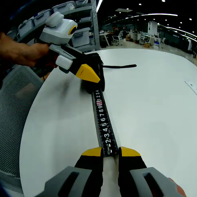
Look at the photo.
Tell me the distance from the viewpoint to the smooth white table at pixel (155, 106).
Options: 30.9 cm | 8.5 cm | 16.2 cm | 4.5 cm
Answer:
16.2 cm
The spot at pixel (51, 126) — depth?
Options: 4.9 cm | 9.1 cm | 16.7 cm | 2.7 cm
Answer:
16.7 cm
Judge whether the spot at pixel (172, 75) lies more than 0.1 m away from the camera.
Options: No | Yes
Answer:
Yes
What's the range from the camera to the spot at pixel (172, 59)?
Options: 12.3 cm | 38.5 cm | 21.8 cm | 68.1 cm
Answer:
38.5 cm
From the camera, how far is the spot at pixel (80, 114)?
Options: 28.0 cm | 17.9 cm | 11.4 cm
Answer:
17.9 cm
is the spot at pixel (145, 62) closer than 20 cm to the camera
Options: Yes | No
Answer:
No
